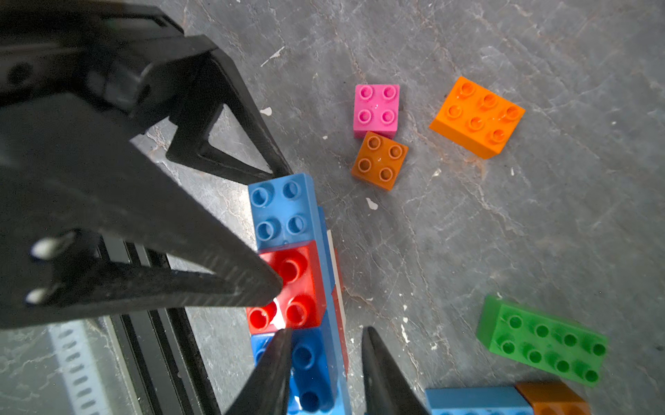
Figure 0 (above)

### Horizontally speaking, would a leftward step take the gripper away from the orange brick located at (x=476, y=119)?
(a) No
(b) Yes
(b) Yes

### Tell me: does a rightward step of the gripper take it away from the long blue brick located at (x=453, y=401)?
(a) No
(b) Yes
(a) No

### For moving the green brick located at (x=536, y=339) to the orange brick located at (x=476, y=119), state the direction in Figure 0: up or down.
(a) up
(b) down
(a) up

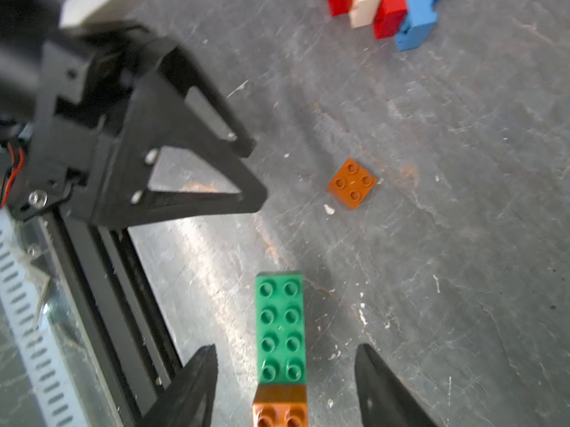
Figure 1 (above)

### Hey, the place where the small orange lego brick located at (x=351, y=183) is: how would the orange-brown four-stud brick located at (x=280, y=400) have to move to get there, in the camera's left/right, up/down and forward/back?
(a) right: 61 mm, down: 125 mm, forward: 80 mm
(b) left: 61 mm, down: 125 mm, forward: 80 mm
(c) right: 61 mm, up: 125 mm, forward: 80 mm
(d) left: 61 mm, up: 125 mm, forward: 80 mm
(c) right: 61 mm, up: 125 mm, forward: 80 mm

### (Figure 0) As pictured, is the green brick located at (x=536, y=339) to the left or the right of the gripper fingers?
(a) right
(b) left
(a) right

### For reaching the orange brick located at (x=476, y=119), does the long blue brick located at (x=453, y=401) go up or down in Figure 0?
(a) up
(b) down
(a) up

